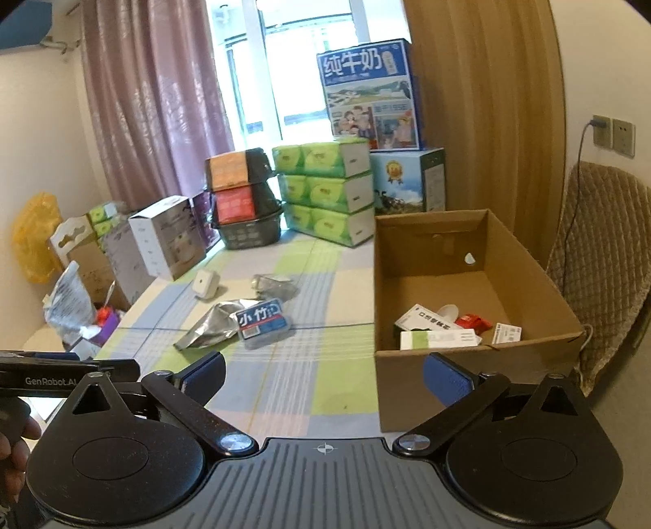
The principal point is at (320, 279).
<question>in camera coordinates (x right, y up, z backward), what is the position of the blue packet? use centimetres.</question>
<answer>[-9.7, -6.6, -48.2]</answer>
